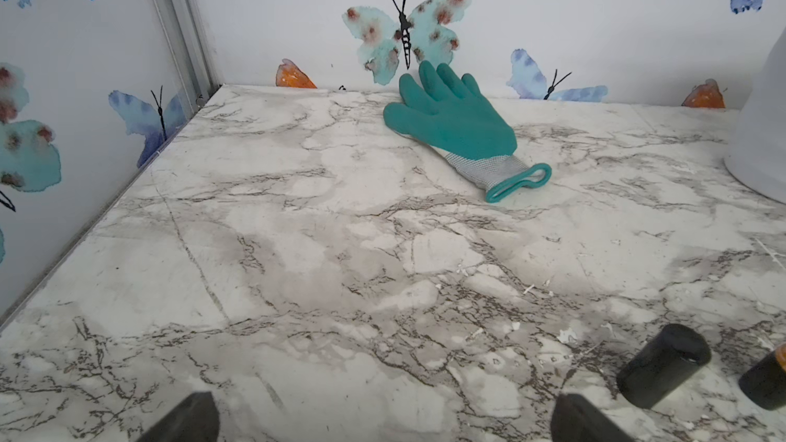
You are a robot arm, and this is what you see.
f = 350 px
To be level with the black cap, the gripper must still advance 4.9 cm.
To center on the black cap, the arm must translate right.
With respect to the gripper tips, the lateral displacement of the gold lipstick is 19.1 cm right.
